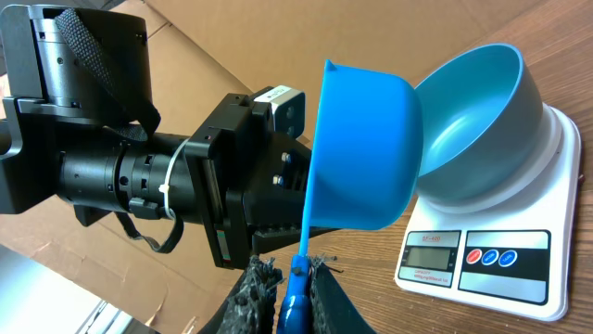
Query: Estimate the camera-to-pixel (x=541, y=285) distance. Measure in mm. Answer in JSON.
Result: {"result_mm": 211}
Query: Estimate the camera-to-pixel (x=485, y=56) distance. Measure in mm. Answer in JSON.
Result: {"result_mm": 299}
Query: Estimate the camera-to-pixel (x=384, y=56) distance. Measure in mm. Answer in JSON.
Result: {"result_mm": 673}
